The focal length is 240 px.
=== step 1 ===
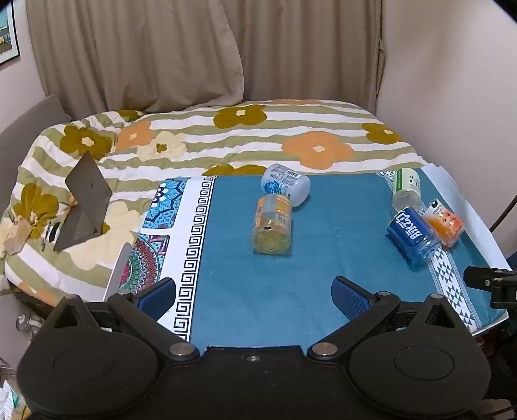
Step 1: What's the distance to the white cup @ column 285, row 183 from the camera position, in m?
About 0.417 m
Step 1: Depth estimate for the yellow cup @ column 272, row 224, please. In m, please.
About 0.344 m
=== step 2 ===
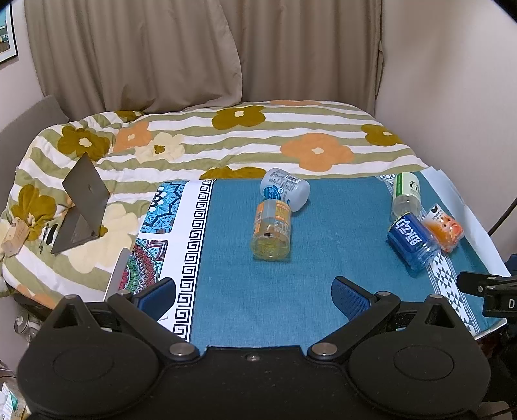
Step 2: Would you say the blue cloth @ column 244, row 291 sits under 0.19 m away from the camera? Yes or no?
No
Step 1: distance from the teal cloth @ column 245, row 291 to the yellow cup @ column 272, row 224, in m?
About 0.102 m
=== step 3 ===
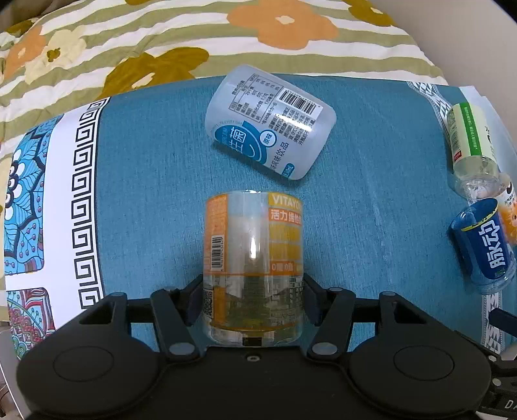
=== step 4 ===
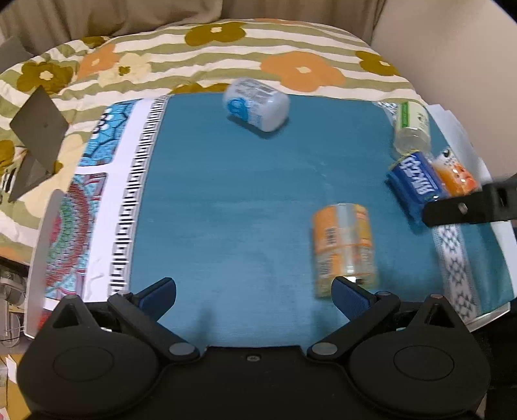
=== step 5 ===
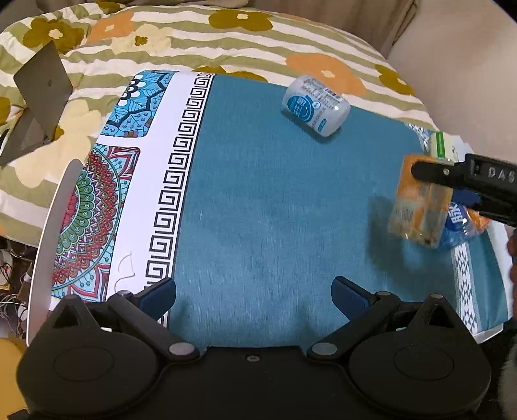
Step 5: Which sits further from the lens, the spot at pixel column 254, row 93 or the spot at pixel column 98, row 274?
The spot at pixel column 254, row 93
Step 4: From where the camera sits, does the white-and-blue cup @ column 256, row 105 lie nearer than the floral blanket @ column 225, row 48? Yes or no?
Yes
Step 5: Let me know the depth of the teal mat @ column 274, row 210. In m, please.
About 0.253 m
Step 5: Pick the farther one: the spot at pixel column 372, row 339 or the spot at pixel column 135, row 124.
The spot at pixel column 135, row 124
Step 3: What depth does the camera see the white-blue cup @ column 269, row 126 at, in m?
About 0.136 m
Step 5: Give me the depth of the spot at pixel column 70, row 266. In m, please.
About 0.176 m
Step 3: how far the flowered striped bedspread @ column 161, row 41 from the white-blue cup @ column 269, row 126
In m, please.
About 0.518 m
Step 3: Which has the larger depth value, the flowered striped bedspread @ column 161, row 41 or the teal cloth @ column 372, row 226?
The flowered striped bedspread
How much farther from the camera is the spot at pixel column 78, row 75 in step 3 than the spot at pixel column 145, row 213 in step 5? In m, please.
0.177 m
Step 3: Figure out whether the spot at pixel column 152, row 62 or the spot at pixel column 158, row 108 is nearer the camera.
The spot at pixel column 158, row 108
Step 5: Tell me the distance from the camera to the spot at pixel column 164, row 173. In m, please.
About 0.245 m
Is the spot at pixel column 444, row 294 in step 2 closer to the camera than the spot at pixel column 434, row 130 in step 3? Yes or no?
No
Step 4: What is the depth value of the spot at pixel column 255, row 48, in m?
About 0.777 m
